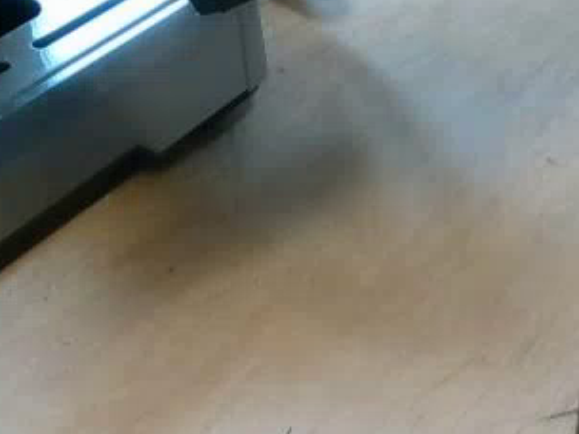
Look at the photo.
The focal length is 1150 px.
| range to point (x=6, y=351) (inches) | 13.9 |
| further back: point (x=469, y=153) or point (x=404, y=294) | point (x=469, y=153) |
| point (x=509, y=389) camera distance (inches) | 14.7 |
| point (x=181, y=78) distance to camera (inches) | 16.1 |
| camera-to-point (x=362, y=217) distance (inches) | 16.8 |
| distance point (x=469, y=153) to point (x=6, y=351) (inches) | 8.1 |
